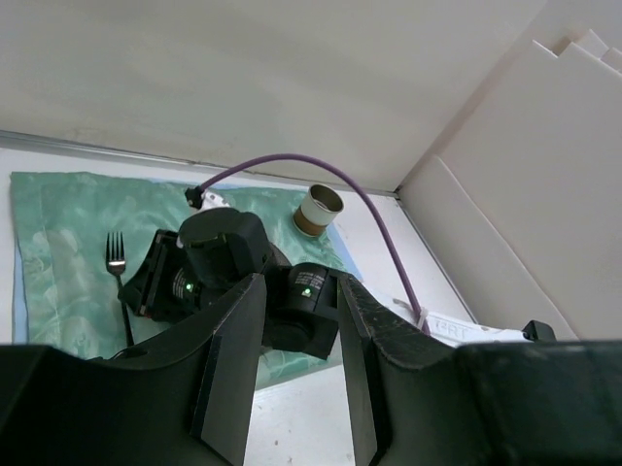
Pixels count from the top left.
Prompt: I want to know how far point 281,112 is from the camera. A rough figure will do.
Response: around 735 millimetres

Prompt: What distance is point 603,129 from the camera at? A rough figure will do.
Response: around 724 millimetres

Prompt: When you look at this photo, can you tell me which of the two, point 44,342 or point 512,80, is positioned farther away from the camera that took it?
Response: point 512,80

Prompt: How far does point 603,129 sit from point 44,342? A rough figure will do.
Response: around 963 millimetres

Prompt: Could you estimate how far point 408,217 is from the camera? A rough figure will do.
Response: around 1033 millimetres

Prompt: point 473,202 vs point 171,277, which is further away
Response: point 473,202

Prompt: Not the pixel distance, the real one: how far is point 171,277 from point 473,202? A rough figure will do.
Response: around 777 millimetres

